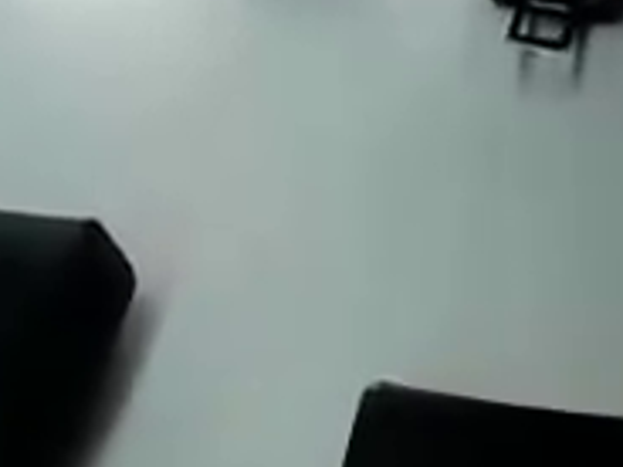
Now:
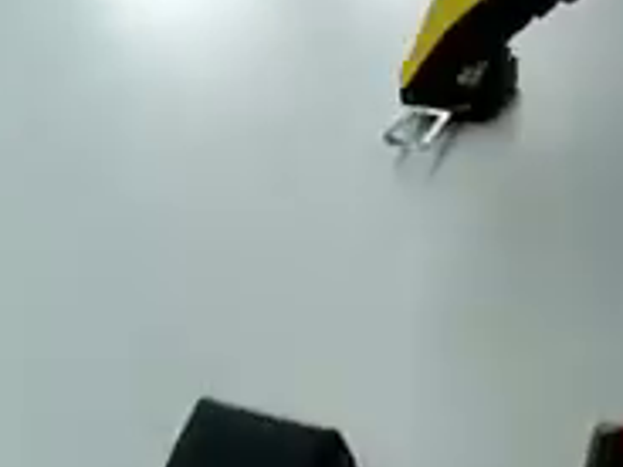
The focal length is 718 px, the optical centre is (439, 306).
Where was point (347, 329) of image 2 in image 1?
[151, 141]
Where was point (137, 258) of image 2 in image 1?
out of view
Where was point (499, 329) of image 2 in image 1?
[326, 124]
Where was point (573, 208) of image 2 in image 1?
[425, 5]
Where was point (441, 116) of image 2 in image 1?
out of view
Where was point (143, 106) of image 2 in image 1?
out of view
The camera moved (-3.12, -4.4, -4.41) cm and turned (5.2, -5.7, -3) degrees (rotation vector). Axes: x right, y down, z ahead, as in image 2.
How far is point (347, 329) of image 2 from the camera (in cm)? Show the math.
In image 1: (151, 141)
Lens distortion: too large to triangulate
Depth by eye ≈ 25.8 cm
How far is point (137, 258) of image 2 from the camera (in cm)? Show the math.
In image 1: out of view, so can't triangulate
Depth by eye ≈ 28.9 cm
